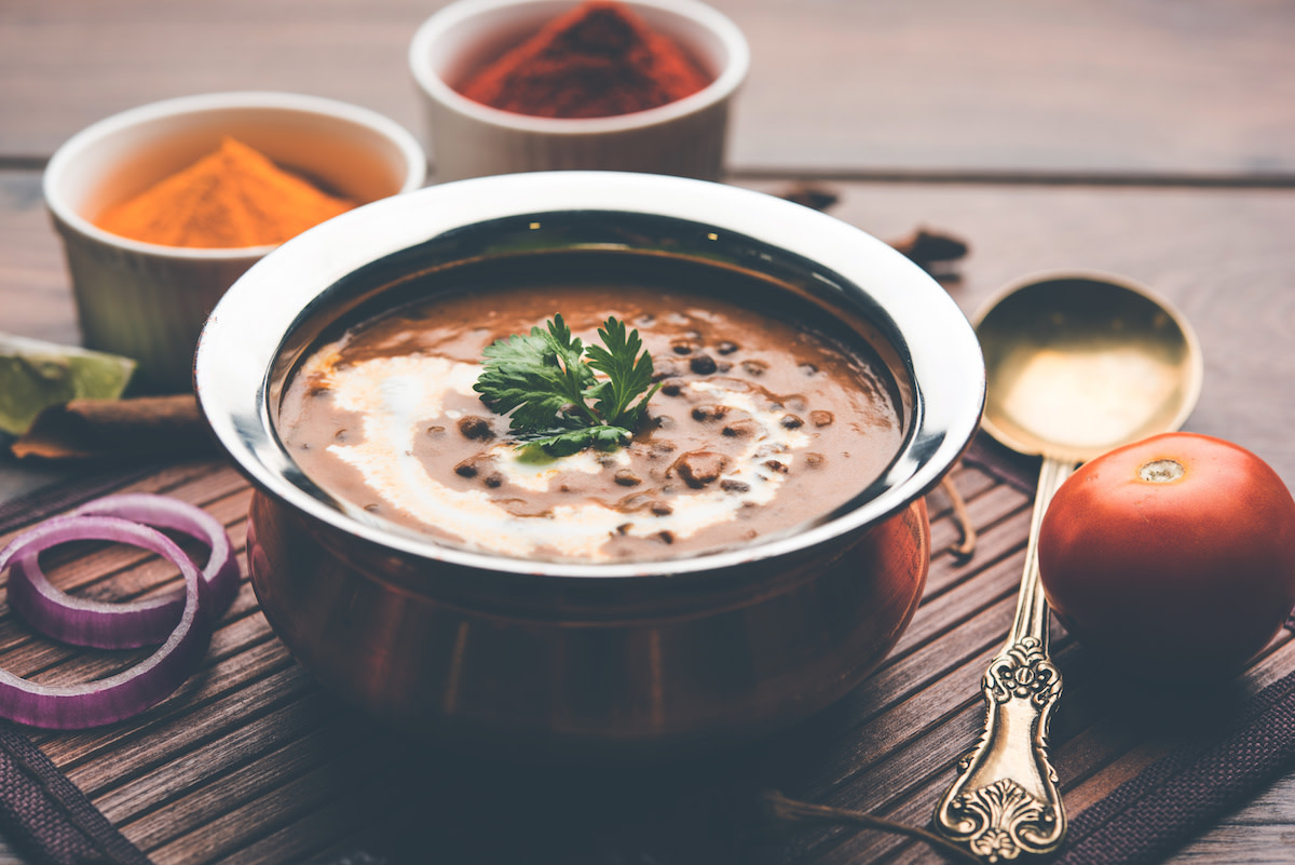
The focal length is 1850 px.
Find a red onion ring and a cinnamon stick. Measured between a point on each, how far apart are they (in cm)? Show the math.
Red onion ring: pixel (128, 612), depth ≈ 35.3 cm
Cinnamon stick: pixel (117, 430), depth ≈ 40.0 cm
Difference in the image plane ≈ 3.8 cm
Depth difference = 40.0 − 35.3 = 4.7 cm
Distance = √(difference in the image plane² + depth difference²) = √(3.8² + 4.7²) = 6.0 cm
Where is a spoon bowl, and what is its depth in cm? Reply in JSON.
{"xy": [1084, 364], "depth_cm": 43.4}
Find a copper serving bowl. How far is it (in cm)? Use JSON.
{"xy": [589, 612], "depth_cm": 30.2}
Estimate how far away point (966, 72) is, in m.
0.585
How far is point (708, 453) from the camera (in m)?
0.338
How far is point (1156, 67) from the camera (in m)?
0.590
